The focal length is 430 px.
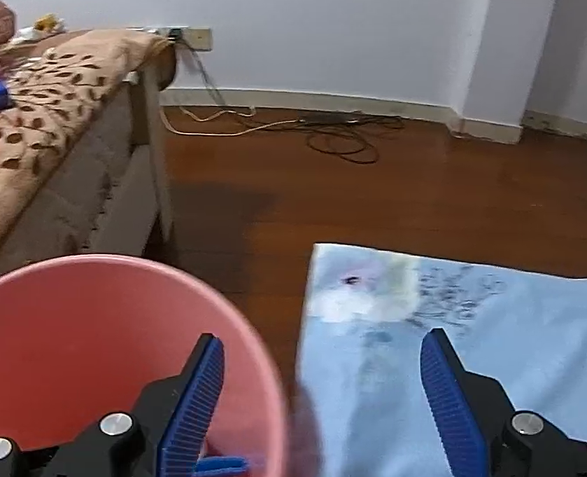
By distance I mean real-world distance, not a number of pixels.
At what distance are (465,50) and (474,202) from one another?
2.101 ft

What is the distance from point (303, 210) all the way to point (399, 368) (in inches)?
37.58

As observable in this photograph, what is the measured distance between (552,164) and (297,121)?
3.487 feet

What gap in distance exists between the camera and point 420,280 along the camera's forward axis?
0.948 ft

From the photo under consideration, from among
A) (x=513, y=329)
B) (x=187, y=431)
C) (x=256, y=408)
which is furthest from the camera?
(x=513, y=329)

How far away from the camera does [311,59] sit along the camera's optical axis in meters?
1.53

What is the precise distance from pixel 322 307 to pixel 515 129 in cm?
164.3

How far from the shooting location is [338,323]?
264 millimetres

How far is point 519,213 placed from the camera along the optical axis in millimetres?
1257

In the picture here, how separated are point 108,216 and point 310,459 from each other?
1.877ft

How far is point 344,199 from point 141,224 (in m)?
0.61

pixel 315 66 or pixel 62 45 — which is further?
pixel 315 66

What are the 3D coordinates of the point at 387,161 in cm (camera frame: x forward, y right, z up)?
(140.9, 31.7, 25.9)

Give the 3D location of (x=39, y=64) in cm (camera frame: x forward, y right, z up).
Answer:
(57.7, -42.3, 28.1)

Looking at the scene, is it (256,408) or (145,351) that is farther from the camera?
(145,351)

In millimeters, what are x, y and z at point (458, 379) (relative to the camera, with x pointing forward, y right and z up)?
(92, 38, -33)

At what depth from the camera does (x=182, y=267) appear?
0.99 metres

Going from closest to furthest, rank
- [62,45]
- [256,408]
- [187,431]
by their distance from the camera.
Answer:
1. [187,431]
2. [256,408]
3. [62,45]

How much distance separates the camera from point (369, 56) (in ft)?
4.97

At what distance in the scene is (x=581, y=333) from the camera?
0.847 ft

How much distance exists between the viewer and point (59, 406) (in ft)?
0.92

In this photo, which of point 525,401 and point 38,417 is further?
point 38,417

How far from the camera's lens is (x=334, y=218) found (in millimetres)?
1165
